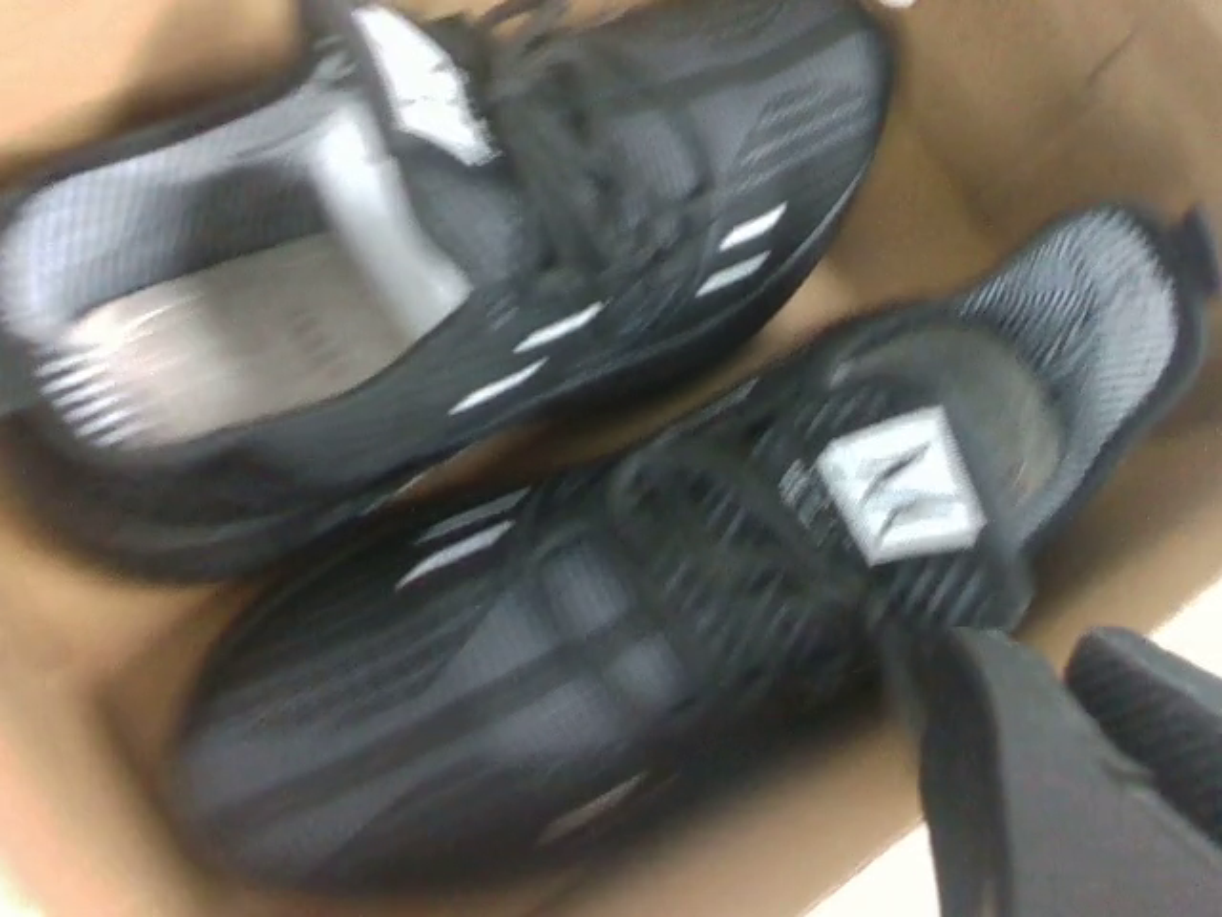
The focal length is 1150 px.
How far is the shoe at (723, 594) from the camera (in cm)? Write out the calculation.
Physical span ≈ 6.7 cm
Edges: (655, 440), (781, 724)
Span in the image = √((781 - 655)² + (724 - 440)²) = 311 px
Depth = focal length · physical span / span in the image = 1150 · 6.7 / 311 = 24.8 cm
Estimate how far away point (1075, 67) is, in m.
0.30
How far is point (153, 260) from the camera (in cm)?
25.8
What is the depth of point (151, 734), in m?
0.27
